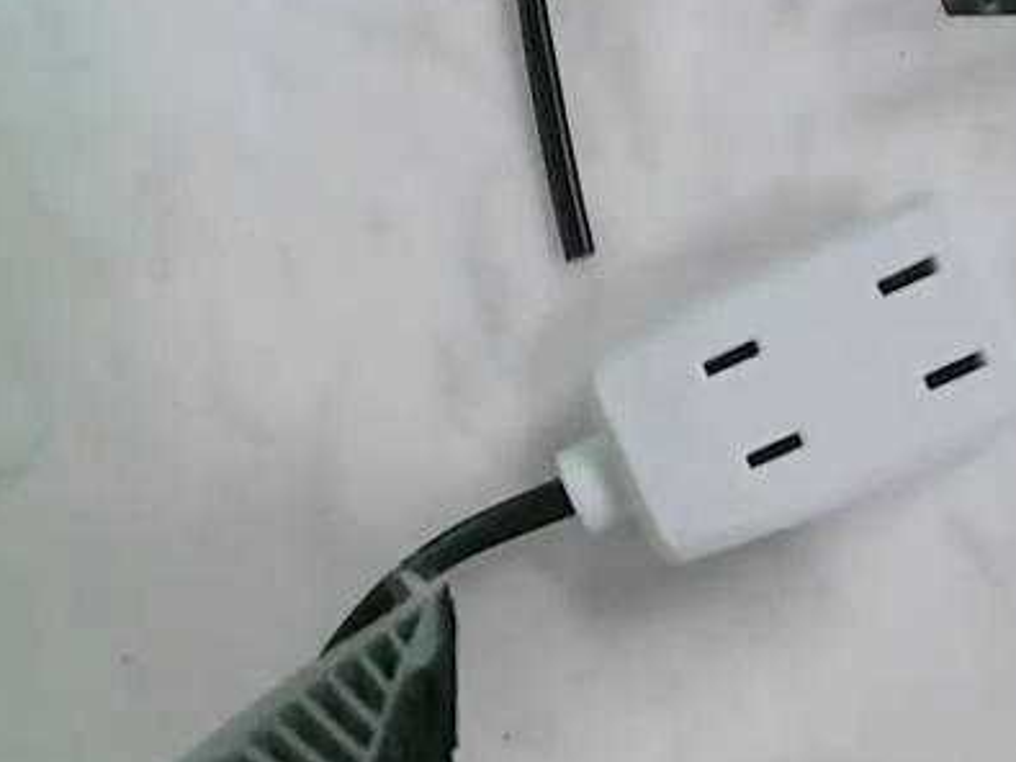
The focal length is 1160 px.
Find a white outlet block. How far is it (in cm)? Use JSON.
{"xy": [811, 390], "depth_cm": 13.2}
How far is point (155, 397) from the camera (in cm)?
16.5
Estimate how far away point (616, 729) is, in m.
0.152
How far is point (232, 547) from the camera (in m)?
0.162
